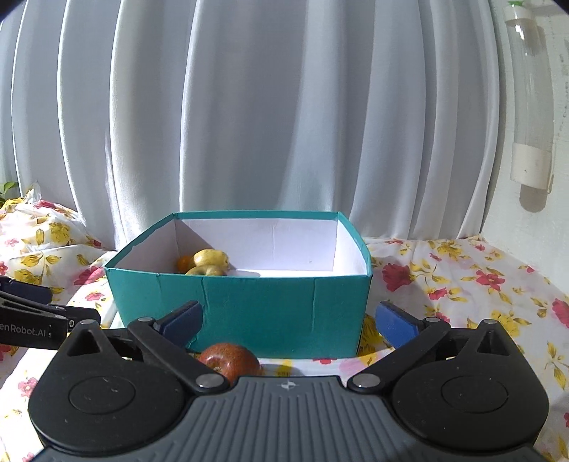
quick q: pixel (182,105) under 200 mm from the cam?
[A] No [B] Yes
A
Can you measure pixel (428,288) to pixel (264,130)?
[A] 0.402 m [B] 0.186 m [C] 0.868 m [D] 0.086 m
A
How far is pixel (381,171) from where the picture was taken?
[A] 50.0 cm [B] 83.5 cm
A
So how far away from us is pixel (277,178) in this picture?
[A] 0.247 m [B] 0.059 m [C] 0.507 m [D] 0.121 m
C
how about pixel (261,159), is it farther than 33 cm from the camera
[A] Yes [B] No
A
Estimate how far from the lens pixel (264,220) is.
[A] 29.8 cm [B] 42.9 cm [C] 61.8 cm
B
